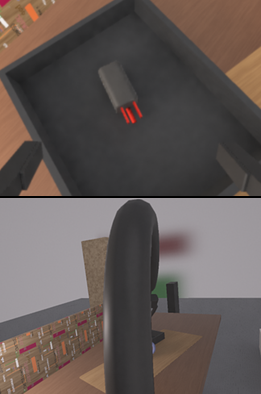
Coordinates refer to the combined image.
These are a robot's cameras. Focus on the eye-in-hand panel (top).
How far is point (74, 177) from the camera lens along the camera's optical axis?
196 millimetres

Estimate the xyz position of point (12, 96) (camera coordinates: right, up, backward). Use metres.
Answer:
(-0.113, 0.002, -0.190)

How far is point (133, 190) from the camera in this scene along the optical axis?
193mm

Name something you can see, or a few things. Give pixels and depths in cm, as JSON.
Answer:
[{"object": "tray", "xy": [151, 154], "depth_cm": 20.3}, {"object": "charger", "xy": [119, 90], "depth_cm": 19.4}]

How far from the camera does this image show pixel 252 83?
229 millimetres

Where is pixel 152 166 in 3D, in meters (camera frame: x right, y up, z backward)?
(0.020, -0.063, -0.200)

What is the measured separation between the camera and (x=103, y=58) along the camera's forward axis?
0.235m

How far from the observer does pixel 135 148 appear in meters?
0.205

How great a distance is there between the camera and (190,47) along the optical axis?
0.206m

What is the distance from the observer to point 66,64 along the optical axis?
23.2cm

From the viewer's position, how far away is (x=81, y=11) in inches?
10.21
